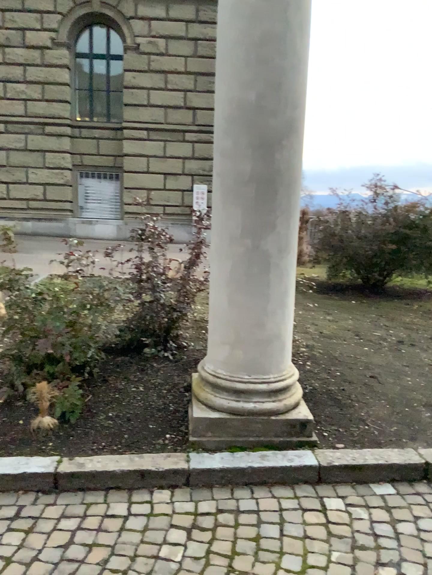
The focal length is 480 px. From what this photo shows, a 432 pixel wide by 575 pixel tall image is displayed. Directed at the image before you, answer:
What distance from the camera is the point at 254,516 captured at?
7.54 ft

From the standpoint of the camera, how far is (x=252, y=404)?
2.78 m

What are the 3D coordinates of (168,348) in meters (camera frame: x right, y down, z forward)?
(-0.39, 0.56, 3.96)

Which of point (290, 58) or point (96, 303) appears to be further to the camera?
point (96, 303)

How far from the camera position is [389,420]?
3086 mm

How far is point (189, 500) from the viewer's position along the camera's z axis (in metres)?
2.39

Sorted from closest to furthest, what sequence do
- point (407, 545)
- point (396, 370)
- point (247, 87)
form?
1. point (407, 545)
2. point (247, 87)
3. point (396, 370)

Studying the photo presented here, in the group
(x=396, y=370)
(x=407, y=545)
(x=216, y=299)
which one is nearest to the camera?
(x=407, y=545)

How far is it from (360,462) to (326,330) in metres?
2.26

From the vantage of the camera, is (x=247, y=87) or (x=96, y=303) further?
(x=96, y=303)

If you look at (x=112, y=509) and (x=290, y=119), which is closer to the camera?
(x=112, y=509)

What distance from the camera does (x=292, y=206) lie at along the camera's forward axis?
2.75m

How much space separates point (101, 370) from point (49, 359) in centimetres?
40

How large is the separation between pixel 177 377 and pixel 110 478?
3.75 feet

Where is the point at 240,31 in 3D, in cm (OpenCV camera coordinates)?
(14, -132, 252)

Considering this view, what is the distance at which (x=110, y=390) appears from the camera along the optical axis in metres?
3.32

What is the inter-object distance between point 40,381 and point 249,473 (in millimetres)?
1511

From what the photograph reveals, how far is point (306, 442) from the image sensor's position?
2.79 metres

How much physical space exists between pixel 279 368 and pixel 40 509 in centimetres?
148

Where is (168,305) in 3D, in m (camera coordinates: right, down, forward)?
(-0.39, 0.20, 3.99)

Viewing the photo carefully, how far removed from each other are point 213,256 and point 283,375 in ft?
2.80

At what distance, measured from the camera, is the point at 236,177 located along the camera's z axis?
2.65 metres

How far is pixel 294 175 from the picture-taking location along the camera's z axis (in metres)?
2.74
